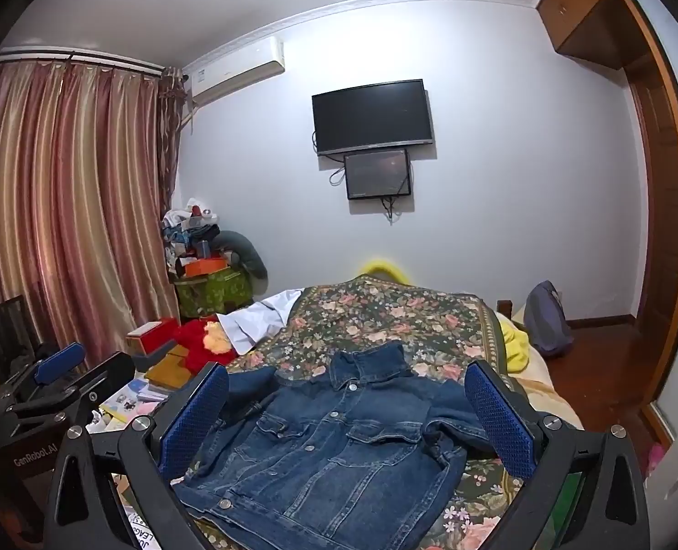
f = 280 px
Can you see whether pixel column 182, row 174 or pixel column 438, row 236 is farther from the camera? pixel column 182, row 174
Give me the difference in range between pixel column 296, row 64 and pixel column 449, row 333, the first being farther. 0.88 m
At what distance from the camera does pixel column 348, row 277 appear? 1.94 m
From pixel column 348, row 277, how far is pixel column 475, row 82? 1.62 m
